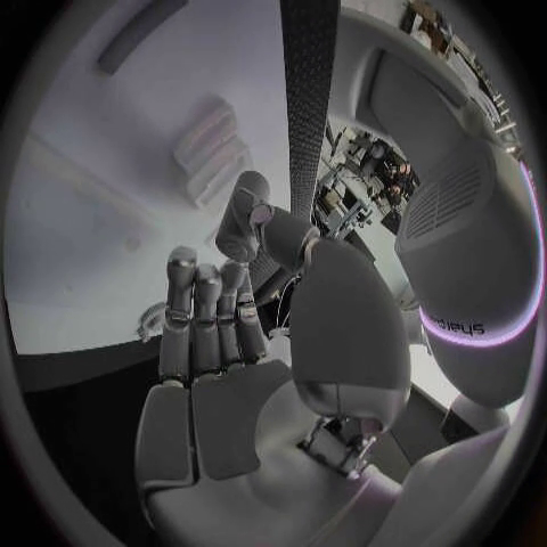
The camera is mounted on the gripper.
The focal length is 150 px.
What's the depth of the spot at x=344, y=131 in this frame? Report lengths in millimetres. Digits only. 1536
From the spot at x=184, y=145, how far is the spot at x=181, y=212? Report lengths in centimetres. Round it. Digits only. 6
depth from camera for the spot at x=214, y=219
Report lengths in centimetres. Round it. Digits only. 19
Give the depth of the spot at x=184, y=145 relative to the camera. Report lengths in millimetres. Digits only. 93
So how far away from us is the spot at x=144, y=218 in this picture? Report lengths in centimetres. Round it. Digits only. 11
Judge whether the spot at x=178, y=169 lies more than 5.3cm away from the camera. yes
